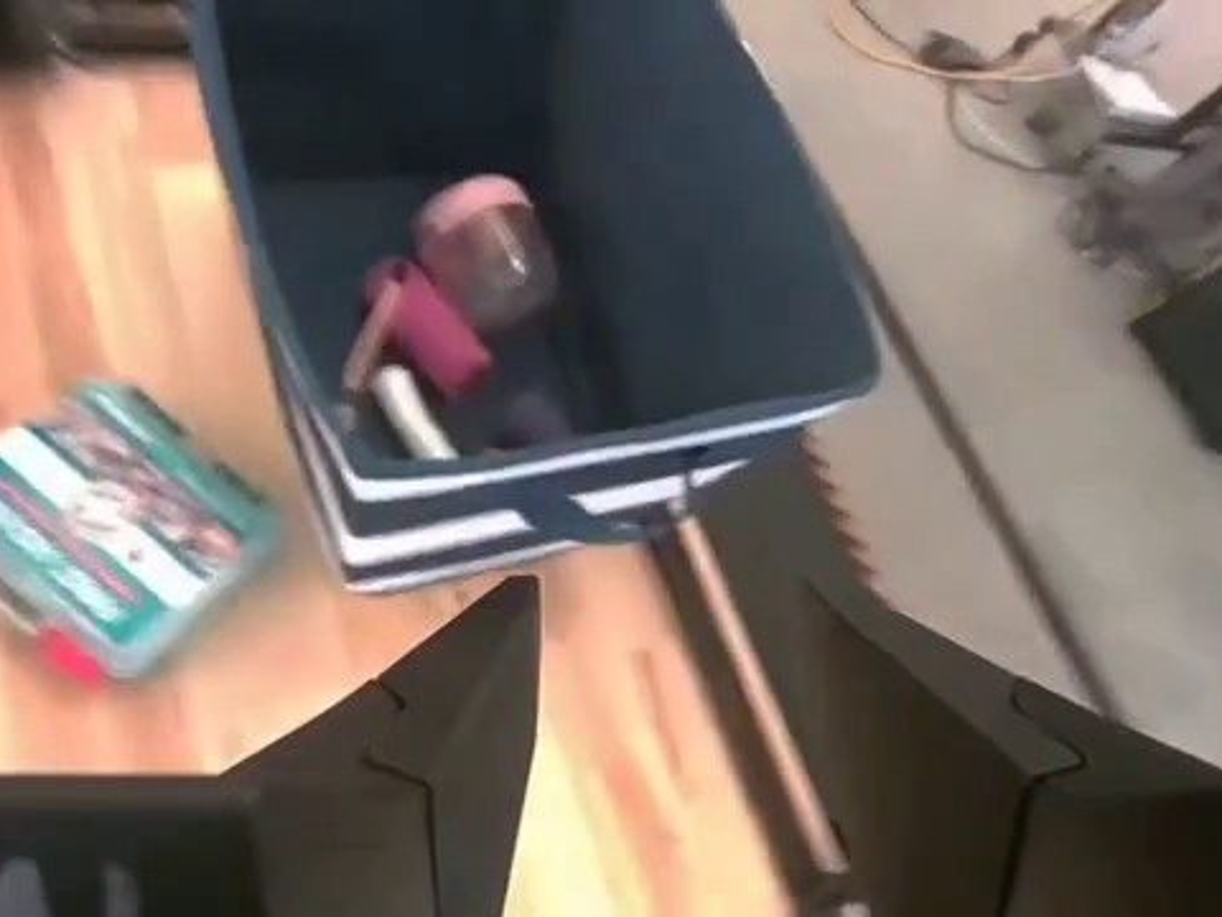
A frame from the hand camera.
(1) To reach the bin near 378,98 from the image centre, should the gripper move away from or towards the image's left edge?
Solution: towards
(2) Does moving the bin near 378,98 to the image centre require increasing its x-coordinate?
Solution: yes
